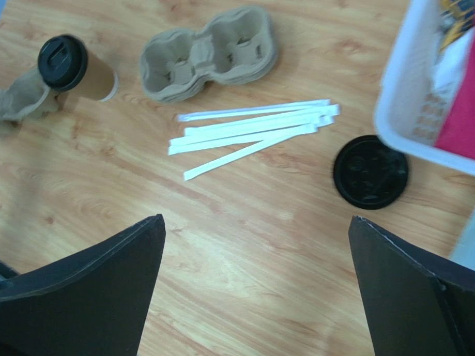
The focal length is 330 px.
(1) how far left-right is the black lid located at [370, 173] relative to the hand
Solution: 14.1 centimeters to the right
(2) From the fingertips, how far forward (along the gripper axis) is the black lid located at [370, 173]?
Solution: 19.2 centimeters
